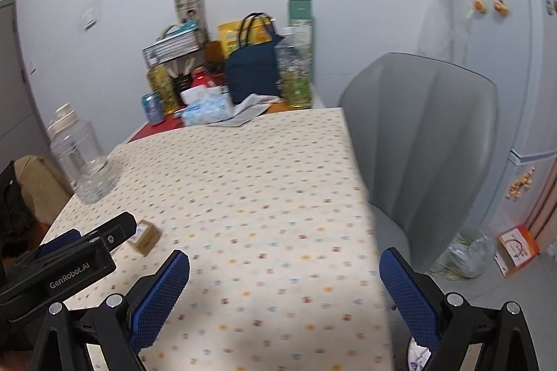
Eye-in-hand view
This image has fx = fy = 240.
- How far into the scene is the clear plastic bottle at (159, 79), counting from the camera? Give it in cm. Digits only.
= 76.2
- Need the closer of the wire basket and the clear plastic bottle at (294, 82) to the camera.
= clear plastic bottle
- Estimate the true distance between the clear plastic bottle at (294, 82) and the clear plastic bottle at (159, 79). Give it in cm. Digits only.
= 52.7
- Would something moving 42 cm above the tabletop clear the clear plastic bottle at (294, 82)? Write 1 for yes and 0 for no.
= 1
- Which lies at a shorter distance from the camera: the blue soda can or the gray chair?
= gray chair
